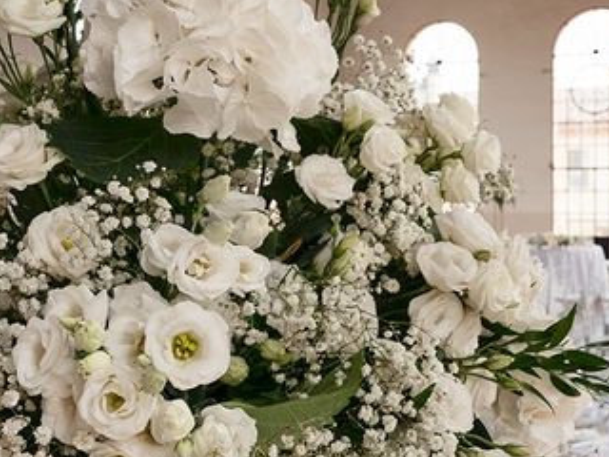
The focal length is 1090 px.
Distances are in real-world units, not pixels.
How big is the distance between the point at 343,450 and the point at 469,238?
0.22 m

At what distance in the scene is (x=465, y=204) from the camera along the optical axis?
3.46 feet

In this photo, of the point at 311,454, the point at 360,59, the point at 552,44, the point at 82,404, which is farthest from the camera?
the point at 552,44

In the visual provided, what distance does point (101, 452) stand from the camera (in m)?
0.76

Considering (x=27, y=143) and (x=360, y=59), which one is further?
(x=360, y=59)

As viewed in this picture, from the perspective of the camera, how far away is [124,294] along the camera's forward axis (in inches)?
31.4

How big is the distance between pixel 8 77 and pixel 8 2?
9 centimetres

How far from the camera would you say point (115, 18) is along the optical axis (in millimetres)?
832

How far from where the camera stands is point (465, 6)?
17.8m

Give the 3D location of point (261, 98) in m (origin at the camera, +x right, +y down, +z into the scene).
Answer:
(-0.03, -0.10, 0.82)

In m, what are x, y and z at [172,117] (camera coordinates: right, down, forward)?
(-0.10, -0.08, 0.83)

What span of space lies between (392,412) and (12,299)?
320mm

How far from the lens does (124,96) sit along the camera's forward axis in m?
0.80

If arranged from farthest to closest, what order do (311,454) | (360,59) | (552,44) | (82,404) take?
1. (552,44)
2. (360,59)
3. (311,454)
4. (82,404)

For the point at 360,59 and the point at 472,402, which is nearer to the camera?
the point at 472,402

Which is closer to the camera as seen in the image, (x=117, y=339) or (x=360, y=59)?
(x=117, y=339)

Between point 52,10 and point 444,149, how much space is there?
381 millimetres

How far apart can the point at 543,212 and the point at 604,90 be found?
209cm

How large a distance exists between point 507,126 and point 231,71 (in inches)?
675

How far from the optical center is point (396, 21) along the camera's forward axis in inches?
727

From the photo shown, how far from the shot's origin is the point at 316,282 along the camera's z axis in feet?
3.05

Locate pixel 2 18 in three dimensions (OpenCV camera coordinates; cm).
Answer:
(-24, -17, 89)

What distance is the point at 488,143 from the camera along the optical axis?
104 cm
